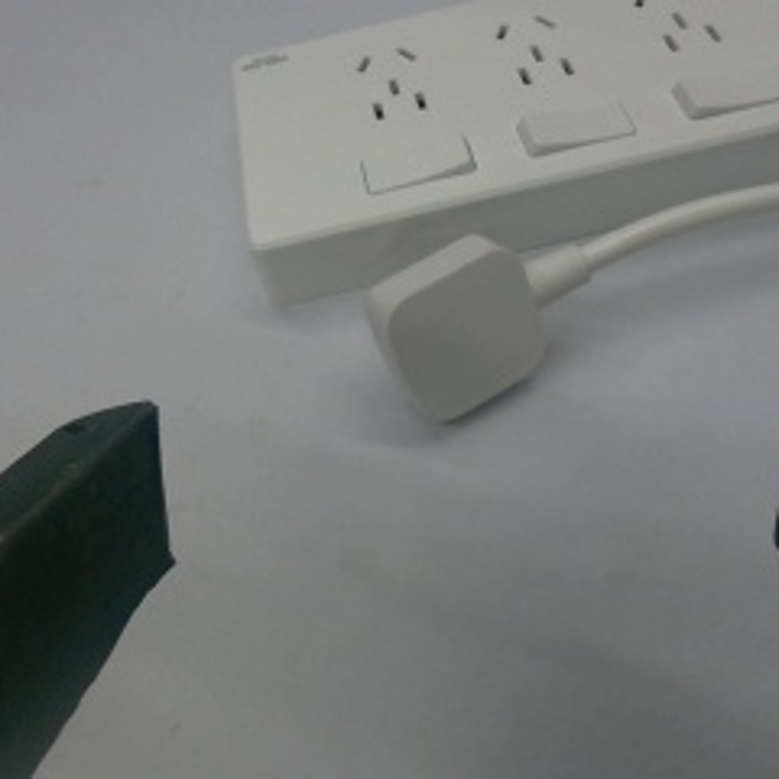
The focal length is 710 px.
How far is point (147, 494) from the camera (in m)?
0.088
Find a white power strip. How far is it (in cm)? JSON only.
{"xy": [514, 121], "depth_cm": 19.5}
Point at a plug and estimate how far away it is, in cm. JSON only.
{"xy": [456, 306], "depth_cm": 15.8}
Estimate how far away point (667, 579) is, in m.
0.152
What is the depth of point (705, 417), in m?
0.170
